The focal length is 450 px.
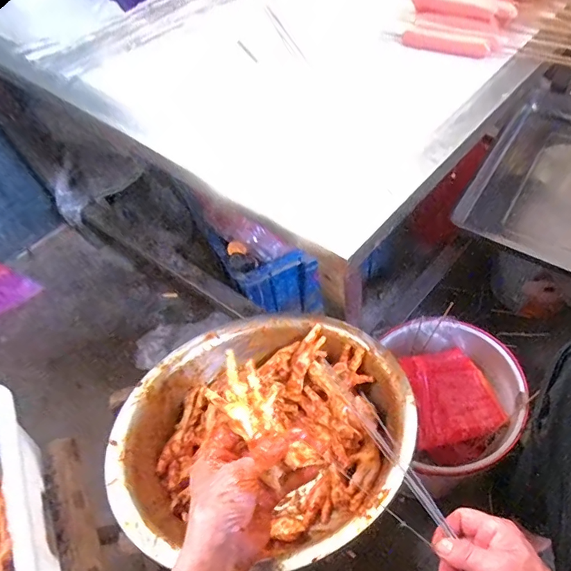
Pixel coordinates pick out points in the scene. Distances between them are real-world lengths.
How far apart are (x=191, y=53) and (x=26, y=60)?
190 mm

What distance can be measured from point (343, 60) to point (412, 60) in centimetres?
8.8

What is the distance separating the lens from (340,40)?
2.139ft

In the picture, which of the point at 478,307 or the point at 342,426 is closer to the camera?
the point at 342,426

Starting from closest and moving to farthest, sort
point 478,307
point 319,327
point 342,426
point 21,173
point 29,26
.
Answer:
point 342,426
point 319,327
point 29,26
point 478,307
point 21,173

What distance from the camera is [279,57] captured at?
659 millimetres

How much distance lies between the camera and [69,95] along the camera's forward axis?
623 mm

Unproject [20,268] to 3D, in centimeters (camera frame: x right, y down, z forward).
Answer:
(-56.8, -1.1, 118.2)

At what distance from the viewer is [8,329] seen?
1105 mm

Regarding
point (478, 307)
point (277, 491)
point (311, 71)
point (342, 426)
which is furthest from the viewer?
point (478, 307)

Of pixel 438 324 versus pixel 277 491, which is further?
pixel 438 324

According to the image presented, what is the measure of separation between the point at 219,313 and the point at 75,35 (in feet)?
1.359

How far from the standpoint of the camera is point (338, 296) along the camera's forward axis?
0.563m

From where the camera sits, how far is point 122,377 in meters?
0.959

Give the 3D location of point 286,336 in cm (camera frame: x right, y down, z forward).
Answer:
(0.6, 7.2, 58.8)

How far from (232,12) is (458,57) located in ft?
1.022

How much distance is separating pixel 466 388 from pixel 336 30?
0.511 metres

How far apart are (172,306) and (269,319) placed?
0.521 meters

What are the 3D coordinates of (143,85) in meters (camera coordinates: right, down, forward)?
(-0.156, -0.225, 0.647)

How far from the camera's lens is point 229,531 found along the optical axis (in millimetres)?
324

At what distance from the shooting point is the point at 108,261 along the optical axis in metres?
1.184

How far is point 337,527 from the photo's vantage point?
18.01 inches

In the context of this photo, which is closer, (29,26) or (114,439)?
(114,439)
